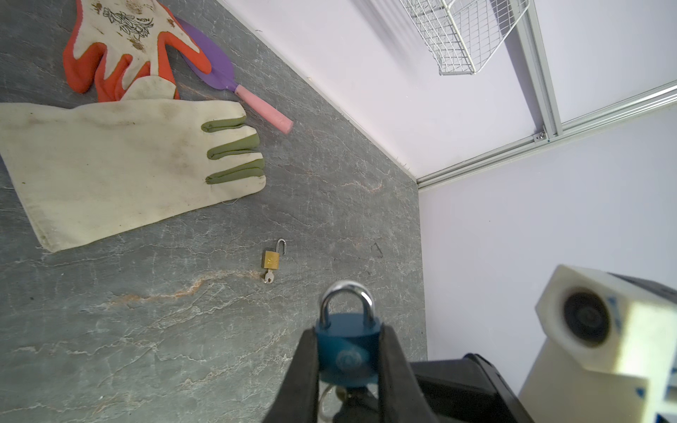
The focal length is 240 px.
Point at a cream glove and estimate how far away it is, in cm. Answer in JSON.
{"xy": [116, 166], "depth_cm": 25.9}
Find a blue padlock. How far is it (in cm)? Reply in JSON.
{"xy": [346, 332], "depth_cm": 8.8}
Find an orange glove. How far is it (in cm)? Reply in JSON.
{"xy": [123, 34], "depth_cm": 28.4}
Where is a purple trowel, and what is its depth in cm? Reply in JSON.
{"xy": [219, 80], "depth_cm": 37.7}
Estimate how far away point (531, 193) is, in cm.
65.3
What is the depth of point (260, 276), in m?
0.356
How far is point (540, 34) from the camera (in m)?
0.429
